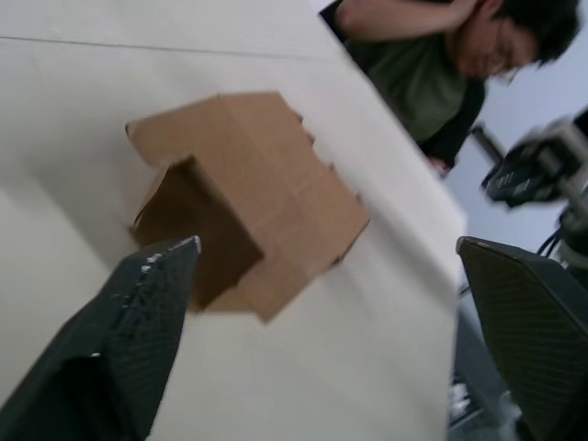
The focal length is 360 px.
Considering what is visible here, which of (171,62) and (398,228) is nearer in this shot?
(171,62)

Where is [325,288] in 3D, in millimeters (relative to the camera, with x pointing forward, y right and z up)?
(268, 24, -50)

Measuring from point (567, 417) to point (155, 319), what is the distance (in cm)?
7.7

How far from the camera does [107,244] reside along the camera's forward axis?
16.7 cm

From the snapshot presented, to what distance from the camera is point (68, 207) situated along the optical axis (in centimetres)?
16.4

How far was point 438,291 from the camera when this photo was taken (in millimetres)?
409

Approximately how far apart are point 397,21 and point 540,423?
96.7cm

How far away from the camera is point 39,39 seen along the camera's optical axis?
212 millimetres

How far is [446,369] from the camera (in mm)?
330

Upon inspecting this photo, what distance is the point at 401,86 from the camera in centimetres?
92.5

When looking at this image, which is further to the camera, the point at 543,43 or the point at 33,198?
the point at 543,43

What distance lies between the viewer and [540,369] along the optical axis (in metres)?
0.067

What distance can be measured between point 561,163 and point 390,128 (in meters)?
0.493

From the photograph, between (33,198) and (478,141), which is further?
(478,141)

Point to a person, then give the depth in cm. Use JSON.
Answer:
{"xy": [423, 64], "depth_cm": 90.5}

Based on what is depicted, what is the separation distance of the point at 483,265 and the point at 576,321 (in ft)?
0.095

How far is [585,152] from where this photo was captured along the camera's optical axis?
0.277 m

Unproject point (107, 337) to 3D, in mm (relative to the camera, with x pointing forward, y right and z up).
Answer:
(56, -29, -18)
